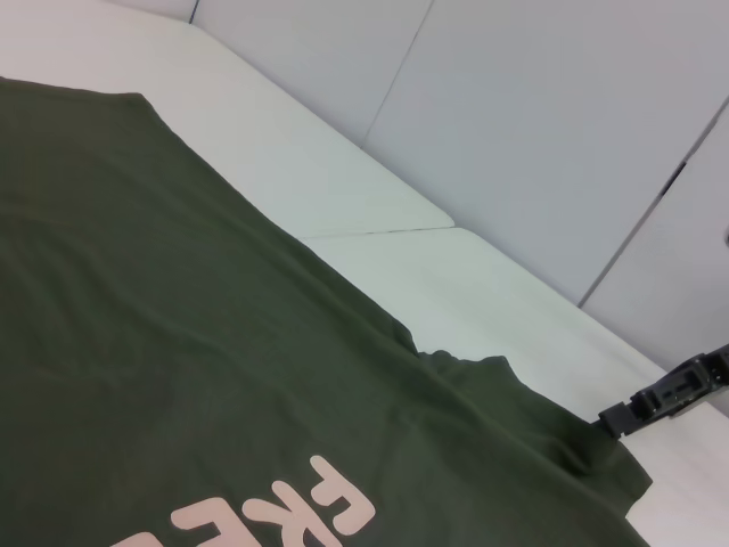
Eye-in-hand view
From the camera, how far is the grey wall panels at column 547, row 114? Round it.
0.82 m
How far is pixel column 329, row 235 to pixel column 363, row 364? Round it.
0.20 m
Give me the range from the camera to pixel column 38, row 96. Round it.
0.60 m
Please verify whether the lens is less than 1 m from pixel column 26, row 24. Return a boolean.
true
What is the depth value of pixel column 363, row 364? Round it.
0.49 m
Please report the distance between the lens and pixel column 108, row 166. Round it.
0.56 m
